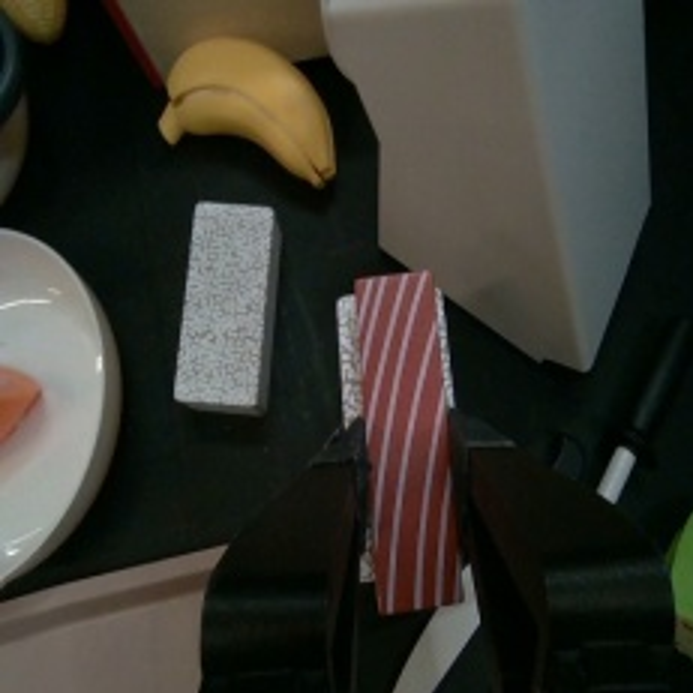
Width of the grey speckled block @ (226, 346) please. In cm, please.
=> about 3.4cm
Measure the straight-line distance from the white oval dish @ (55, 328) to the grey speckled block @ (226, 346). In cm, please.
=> about 7.4cm
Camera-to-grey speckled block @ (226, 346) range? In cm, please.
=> about 18.3cm
